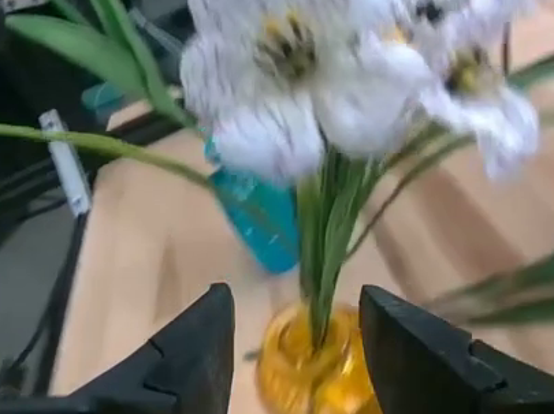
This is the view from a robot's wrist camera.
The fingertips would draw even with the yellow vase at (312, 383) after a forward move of 0.080 metres.
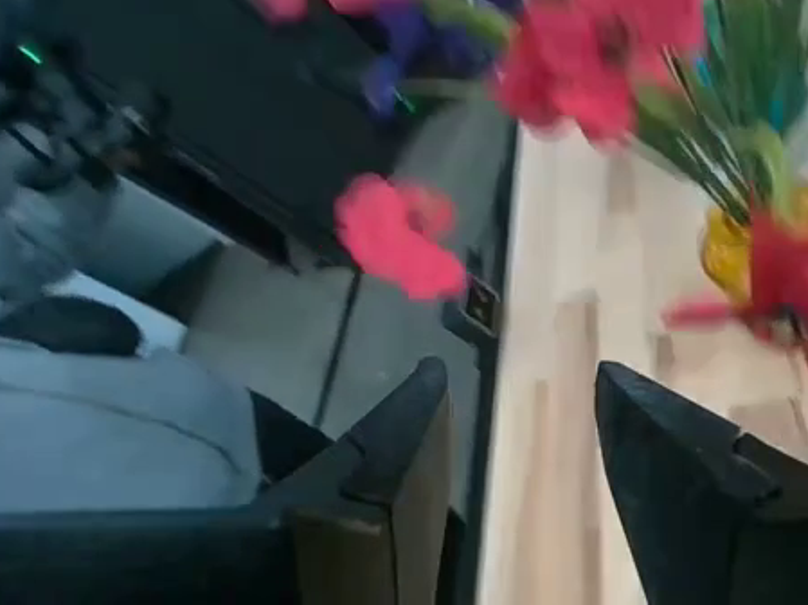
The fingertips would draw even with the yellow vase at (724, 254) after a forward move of 0.209 metres.
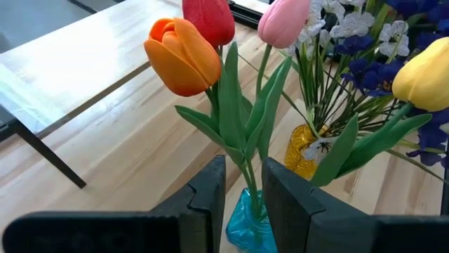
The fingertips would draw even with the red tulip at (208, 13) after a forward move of 0.069 metres.
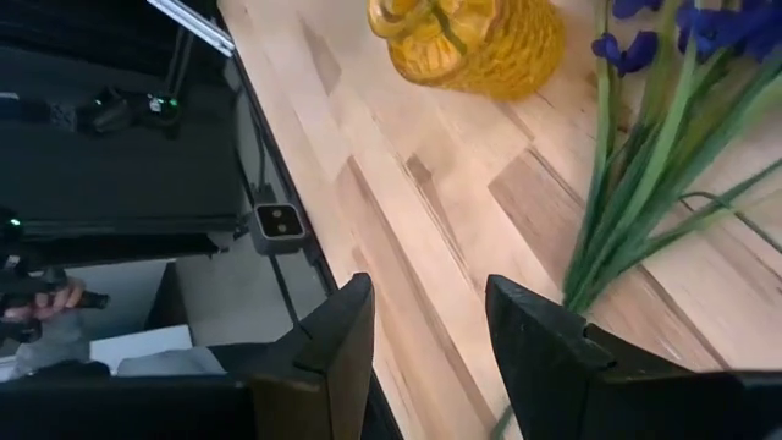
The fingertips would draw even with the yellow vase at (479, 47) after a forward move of 0.101 metres.
